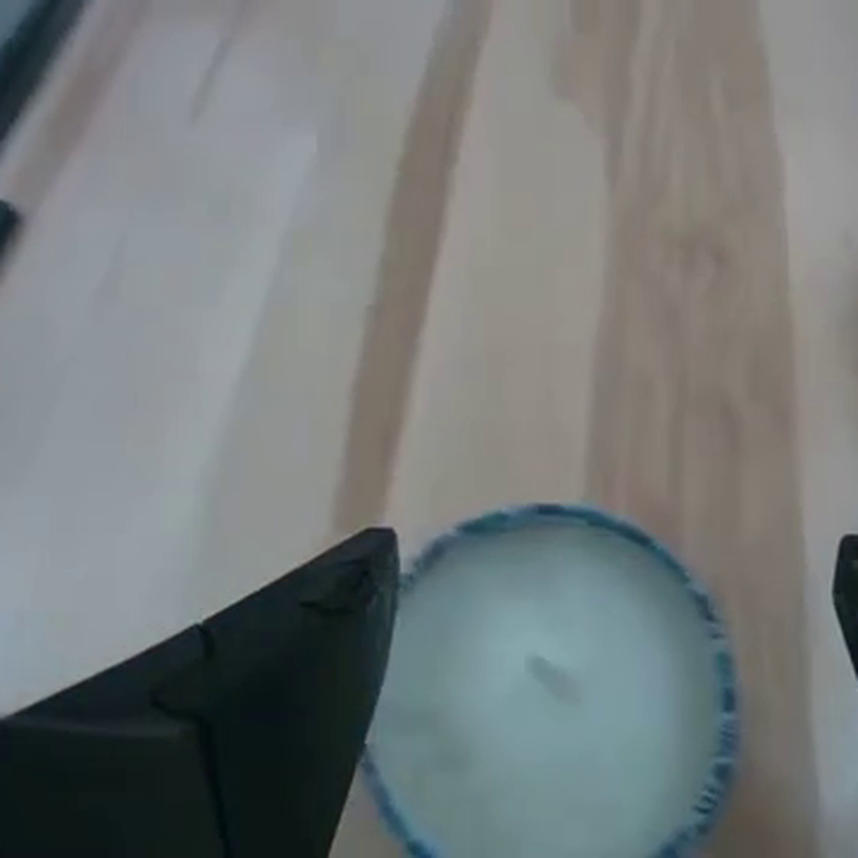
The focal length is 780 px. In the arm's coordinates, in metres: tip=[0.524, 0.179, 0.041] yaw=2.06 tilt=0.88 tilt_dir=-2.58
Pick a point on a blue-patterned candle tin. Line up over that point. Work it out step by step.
Blue-patterned candle tin: pixel (542, 680)
Going straight down, the gripper lands at: (619, 604)
Offset right in the picture ≈ -0.012 m
Offset up in the picture ≈ -0.013 m
Picture right, in the arm's axes = (cos(yaw), sin(yaw)) = (cos(2.06), sin(2.06)) = (-0.470, 0.883)
Picture up, in the arm's axes = (-sin(yaw), cos(yaw)) = (-0.883, -0.470)
Move = offset right * picture right + offset up * picture up = -0.012 * (-0.470, 0.883) + (-0.013) * (-0.883, -0.470) = (0.017, -0.004) m
New position = tip + move = (0.524, 0.179) + (0.017, -0.004) = (0.541, 0.175) m
Distance to move = sqrt(0.017^2 + (-0.004)^2) = 0.017 m
Lined up already (within 0.02 m)? 0.017 < 0.02, so yes
